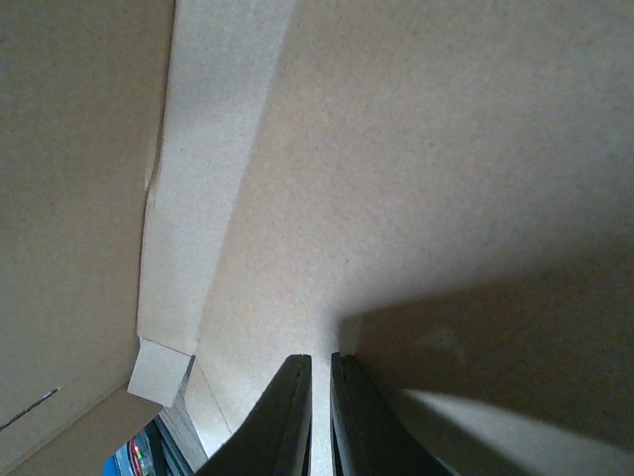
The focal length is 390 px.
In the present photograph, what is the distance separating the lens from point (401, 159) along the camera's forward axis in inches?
2.55

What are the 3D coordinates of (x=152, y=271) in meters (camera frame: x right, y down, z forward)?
(-0.076, 0.015, 0.180)

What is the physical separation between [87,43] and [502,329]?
0.10 metres

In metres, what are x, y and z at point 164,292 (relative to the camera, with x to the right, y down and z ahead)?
(-0.071, 0.026, 0.182)

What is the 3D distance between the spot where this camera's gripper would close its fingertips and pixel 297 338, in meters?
0.01

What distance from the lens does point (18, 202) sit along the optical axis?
9.6 cm

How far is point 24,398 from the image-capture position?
0.518 ft

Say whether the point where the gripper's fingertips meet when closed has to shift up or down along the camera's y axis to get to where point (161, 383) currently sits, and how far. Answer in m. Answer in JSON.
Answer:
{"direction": "down", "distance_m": 0.048}

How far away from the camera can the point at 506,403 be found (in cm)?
6.1

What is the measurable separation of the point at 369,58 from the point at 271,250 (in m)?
0.06

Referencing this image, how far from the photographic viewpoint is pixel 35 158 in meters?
0.09

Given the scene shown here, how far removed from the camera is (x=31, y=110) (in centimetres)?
8.3

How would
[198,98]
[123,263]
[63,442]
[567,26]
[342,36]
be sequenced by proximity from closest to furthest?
[567,26], [342,36], [198,98], [123,263], [63,442]

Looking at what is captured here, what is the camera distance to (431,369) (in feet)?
0.23

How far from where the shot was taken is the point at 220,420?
0.18 meters

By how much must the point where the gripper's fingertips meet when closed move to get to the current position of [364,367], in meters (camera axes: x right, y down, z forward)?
(0.010, -0.005, -0.007)

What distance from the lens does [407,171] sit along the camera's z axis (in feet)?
0.21

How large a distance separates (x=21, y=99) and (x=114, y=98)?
0.02m

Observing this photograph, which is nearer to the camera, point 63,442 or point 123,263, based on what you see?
point 123,263

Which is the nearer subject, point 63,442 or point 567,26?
point 567,26

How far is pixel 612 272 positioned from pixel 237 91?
0.275ft

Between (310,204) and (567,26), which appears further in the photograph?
(310,204)

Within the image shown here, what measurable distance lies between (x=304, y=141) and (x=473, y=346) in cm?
5.1

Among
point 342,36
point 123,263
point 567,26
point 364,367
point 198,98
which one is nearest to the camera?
point 567,26

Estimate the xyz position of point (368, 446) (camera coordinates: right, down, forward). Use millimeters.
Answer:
(8, 30, 56)

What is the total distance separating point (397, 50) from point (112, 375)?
229 mm

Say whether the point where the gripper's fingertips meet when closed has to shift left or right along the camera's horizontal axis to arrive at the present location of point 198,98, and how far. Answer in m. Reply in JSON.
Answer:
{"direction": "left", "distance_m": 0.034}
